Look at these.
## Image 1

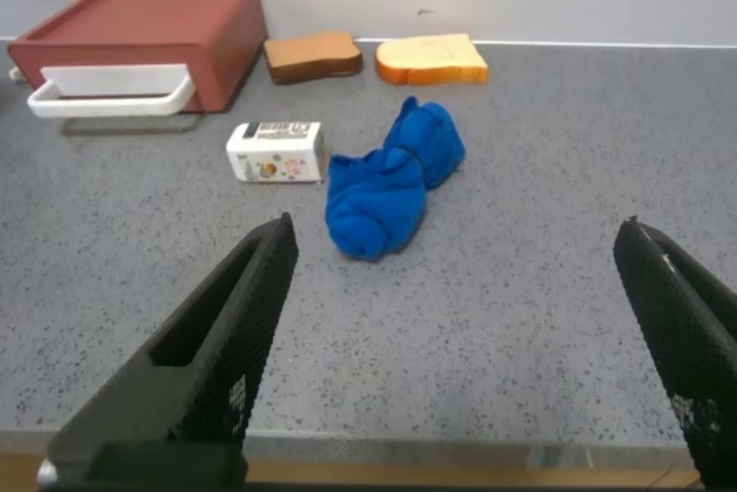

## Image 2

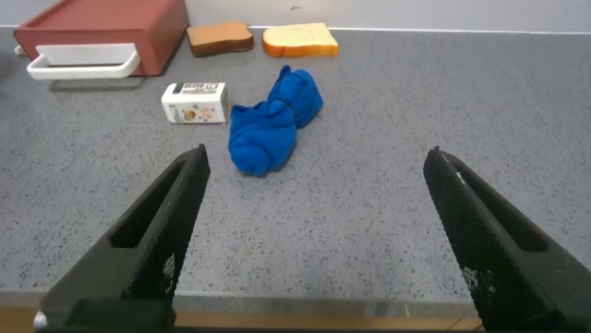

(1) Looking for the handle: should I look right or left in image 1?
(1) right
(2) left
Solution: (2)
